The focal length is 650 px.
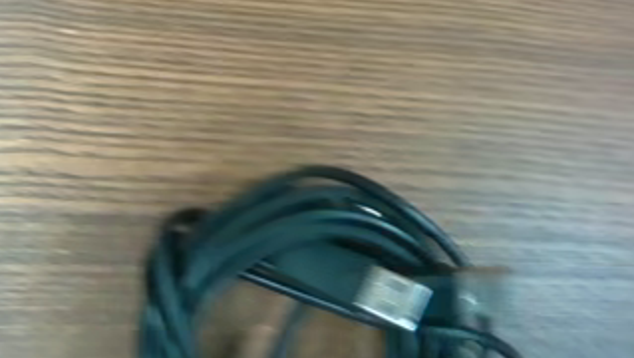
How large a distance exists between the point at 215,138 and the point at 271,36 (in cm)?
3.5

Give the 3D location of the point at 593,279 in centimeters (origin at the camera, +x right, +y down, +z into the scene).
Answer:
(8.6, 3.2, 21.6)

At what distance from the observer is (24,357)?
0.530 feet

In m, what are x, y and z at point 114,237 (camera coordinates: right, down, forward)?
(-0.056, 0.016, 0.171)

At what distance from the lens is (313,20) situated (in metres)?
0.194

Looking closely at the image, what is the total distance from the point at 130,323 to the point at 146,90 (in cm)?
6.5

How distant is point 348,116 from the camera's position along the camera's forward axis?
7.69 inches

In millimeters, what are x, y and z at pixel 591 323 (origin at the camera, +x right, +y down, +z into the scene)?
(85, 45, 215)

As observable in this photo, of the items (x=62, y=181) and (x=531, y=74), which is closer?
(x=62, y=181)

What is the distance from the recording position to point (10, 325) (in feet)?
0.528

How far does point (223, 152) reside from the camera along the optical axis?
18.3 centimetres

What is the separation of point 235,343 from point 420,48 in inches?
4.11

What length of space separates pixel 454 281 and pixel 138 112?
0.103 m

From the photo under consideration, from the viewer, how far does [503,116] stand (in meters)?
0.211

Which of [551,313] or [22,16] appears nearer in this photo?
[22,16]

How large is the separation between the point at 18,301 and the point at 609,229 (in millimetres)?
181

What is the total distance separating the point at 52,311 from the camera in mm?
165

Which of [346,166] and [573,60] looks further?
[573,60]

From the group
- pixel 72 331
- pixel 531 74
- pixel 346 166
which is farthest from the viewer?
pixel 531 74

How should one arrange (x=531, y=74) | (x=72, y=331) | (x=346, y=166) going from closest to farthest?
(x=72, y=331)
(x=346, y=166)
(x=531, y=74)

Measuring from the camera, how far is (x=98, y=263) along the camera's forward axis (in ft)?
0.556

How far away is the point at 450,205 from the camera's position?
0.667 ft
